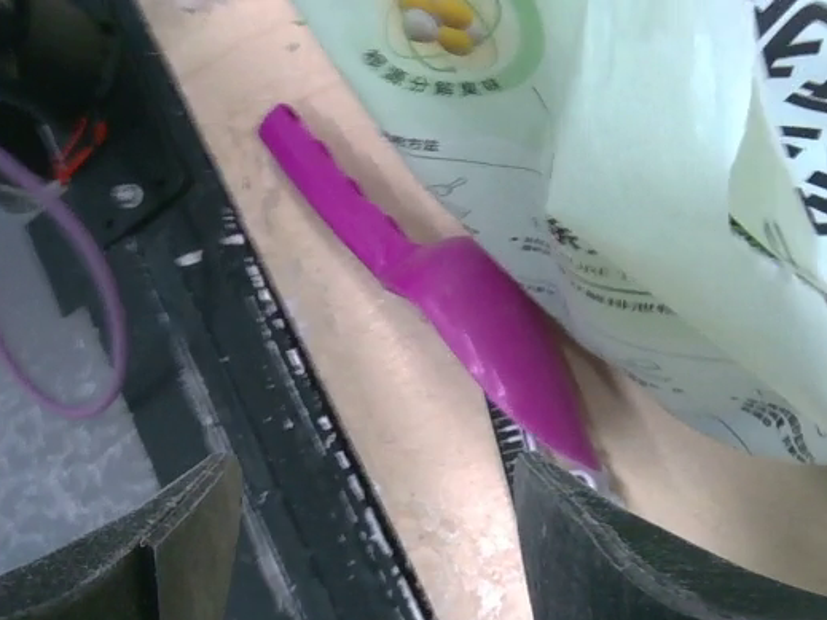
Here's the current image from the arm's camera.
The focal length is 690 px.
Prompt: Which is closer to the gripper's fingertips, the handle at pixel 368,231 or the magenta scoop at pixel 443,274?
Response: magenta scoop

